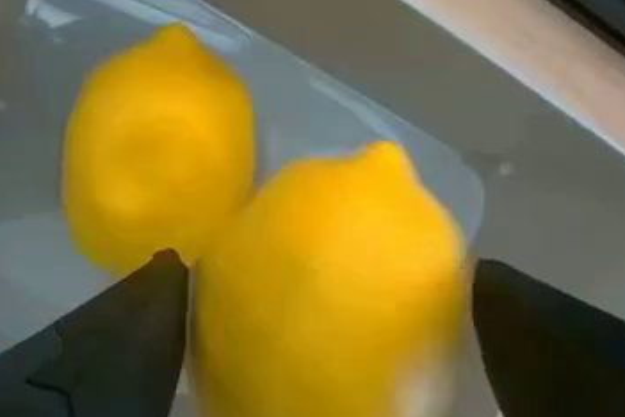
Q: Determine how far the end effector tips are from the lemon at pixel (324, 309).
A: Around 16 mm
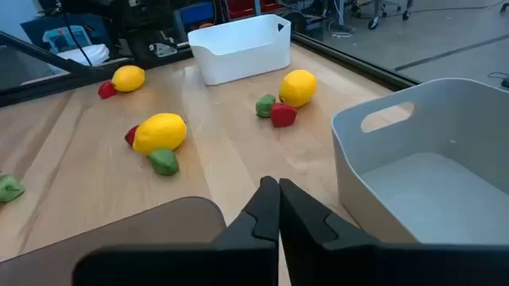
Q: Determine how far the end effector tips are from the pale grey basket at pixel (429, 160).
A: Around 220 mm
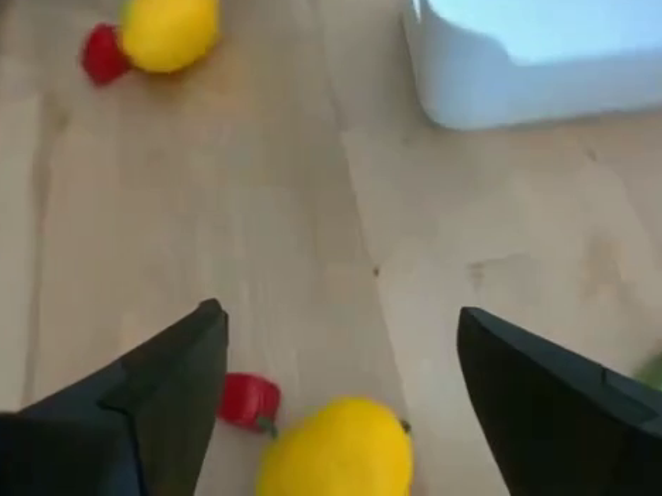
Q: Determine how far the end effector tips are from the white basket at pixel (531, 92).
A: Around 187 mm
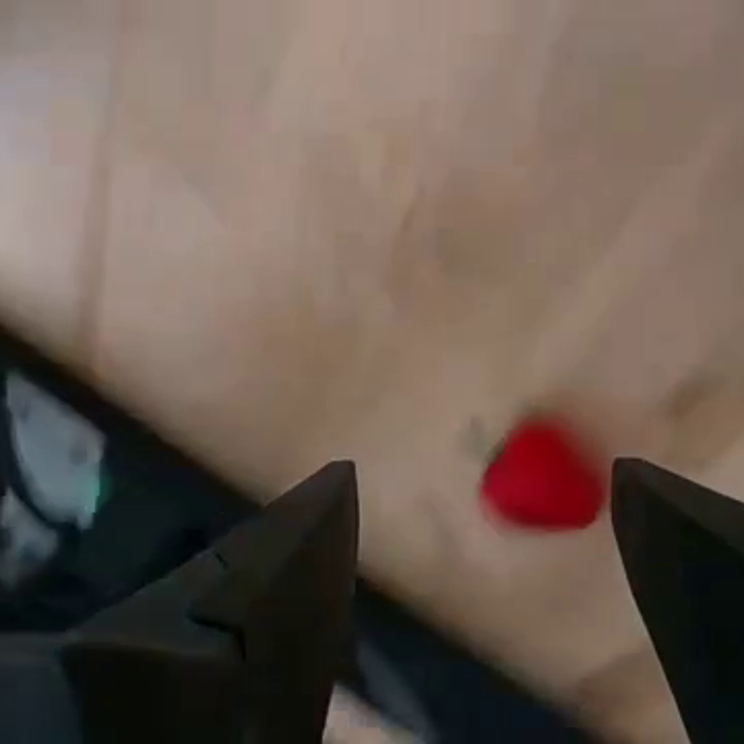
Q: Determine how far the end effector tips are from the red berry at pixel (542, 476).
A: Around 83 mm
